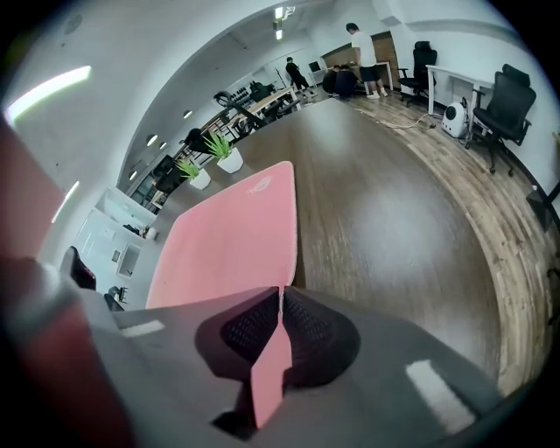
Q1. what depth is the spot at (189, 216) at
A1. Roughly 33.9 centimetres from the viewpoint.

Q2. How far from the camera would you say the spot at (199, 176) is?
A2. The depth is 37.7 centimetres.

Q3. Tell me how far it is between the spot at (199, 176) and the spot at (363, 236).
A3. Straight line: 46.6 centimetres.

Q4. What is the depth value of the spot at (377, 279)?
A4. Roughly 8.6 centimetres.

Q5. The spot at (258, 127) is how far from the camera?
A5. The camera is 122.7 centimetres from the spot at (258, 127).

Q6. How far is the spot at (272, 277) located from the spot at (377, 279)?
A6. 9.8 centimetres

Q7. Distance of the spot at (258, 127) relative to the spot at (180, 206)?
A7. Straight line: 123.8 centimetres.

